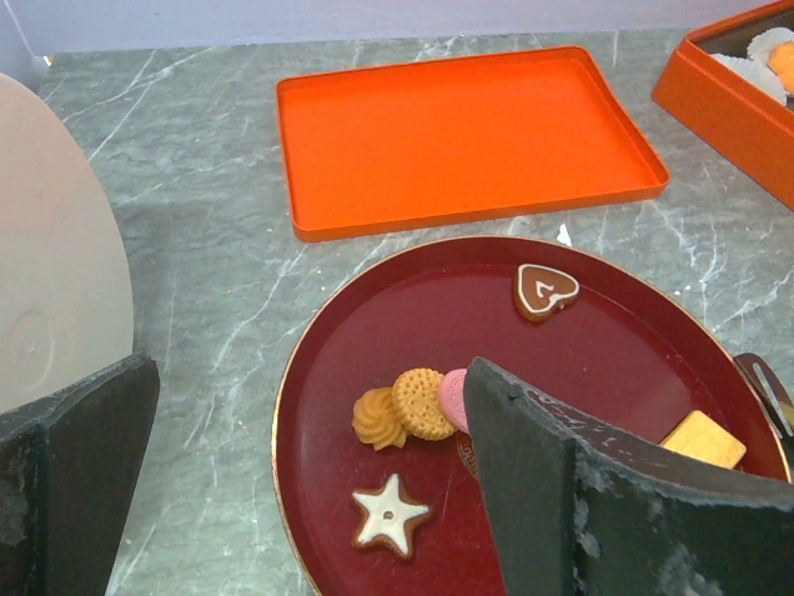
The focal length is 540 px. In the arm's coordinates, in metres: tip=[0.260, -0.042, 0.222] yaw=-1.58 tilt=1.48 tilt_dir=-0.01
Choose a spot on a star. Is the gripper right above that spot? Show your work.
Star: pixel (392, 515)
Spot straight below the gripper: (327, 524)
Offset right in the picture ~ 0.038 m
Offset up in the picture ~ 0.002 m
Picture right, in the arm's axes = (cos(yaw), sin(yaw)) = (cos(-1.58), sin(-1.58)) = (-0.009, -1.000)
Picture up, in the arm's axes = (-sin(yaw), cos(yaw)) = (1.000, -0.009)
Move = offset right * picture right + offset up * picture up = 0.038 * (-0.009, -1.000) + 0.002 * (1.000, -0.009) = (0.002, -0.038) m
New position = tip + move = (0.260, -0.042) + (0.002, -0.038) = (0.262, -0.080) m
Length of the move = sqrt(0.002**2 + (-0.038)**2) = 0.038 m
Lined up (within 0.02 m)? 0.038 >= 0.02, so no
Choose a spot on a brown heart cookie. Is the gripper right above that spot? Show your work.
Brown heart cookie: pixel (547, 289)
Spot straight below the gripper: (327, 524)
Offset right in the picture ~ 0.160 m
Offset up in the picture ~ 0.158 m
Picture right, in the arm's axes = (cos(yaw), sin(yaw)) = (cos(-1.58), sin(-1.58)) = (-0.009, -1.000)
Picture up, in the arm's axes = (-sin(yaw), cos(yaw)) = (1.000, -0.009)
Move = offset right * picture right + offset up * picture up = 0.160 * (-0.009, -1.000) + 0.158 * (1.000, -0.009) = (0.157, -0.161) m
New position = tip + move = (0.260, -0.042) + (0.157, -0.161) = (0.417, -0.203) m
Length of the move = sqrt(0.157**2 + (-0.161)**2) = 0.225 m
Lined up (within 0.02 m)? 0.225 >= 0.02, so no
